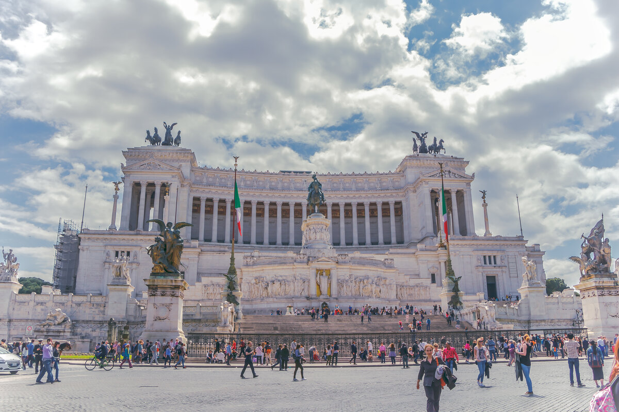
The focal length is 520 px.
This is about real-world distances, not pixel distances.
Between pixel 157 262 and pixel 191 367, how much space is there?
19.4 ft

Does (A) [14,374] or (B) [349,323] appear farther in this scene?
(B) [349,323]

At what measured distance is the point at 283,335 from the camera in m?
30.0

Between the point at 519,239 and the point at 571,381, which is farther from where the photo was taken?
the point at 519,239

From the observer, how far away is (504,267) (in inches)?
2911

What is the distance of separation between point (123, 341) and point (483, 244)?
191 ft

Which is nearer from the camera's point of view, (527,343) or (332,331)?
(527,343)

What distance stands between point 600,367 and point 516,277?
203 feet

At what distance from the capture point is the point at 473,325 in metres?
41.5

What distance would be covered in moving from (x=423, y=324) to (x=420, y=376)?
33.9 meters

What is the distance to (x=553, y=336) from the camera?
37.0 metres

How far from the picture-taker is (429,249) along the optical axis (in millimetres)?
74688

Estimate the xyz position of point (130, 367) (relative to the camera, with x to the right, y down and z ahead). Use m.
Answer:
(-9.35, 8.46, 26.88)

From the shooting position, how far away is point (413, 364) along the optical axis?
96.9ft

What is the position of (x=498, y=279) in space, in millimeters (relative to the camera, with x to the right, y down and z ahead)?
(27139, 10552, 73938)

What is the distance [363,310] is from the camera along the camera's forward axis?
166 ft

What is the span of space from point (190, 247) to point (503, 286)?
45.0 metres

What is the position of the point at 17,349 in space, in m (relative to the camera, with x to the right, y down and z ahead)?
(-20.30, 10.00, 35.84)

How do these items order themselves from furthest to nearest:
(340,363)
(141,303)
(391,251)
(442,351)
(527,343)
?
(391,251), (141,303), (340,363), (442,351), (527,343)

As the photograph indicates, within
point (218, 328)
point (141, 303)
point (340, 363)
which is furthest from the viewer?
point (141, 303)

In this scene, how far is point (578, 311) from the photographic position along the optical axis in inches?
1854

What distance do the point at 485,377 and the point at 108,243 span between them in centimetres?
6159

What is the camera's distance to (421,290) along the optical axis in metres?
61.2
